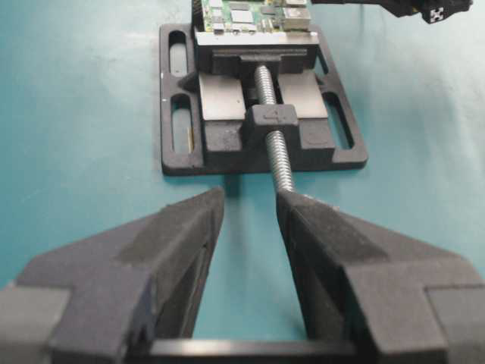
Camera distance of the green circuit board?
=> ~42.0 centimeters
